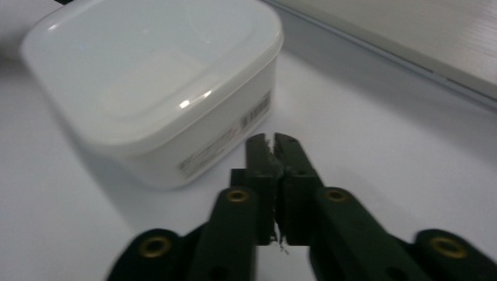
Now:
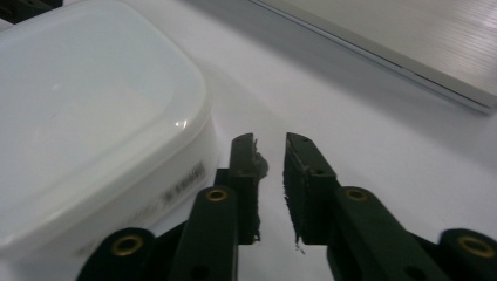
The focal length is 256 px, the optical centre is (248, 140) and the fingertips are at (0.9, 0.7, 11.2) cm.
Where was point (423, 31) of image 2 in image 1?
[456, 31]
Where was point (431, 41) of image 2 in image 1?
[466, 43]
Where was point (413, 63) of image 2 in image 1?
[446, 68]
